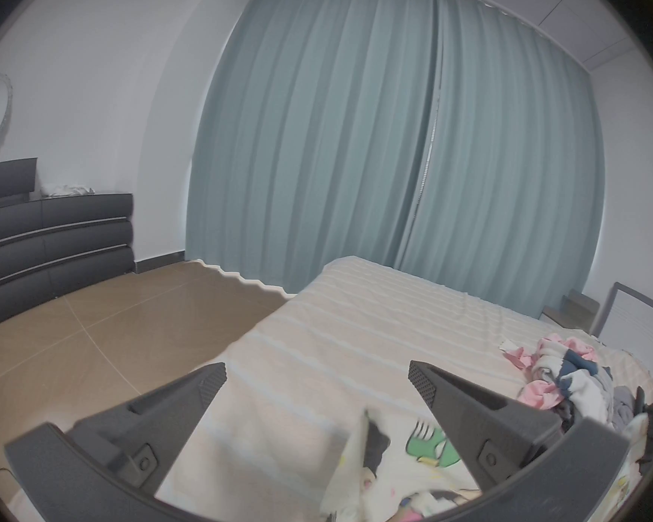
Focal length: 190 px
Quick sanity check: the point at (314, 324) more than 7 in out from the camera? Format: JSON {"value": true}
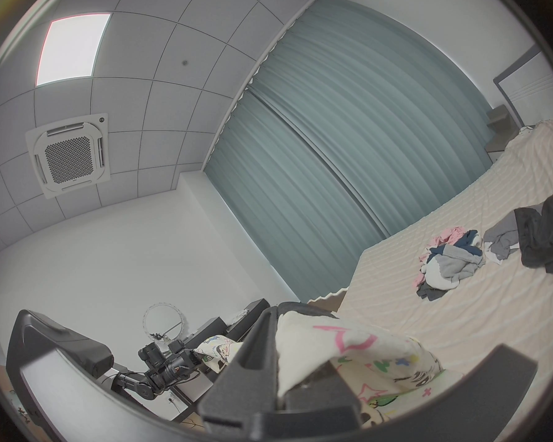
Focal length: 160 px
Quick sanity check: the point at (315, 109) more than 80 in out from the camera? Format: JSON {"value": false}
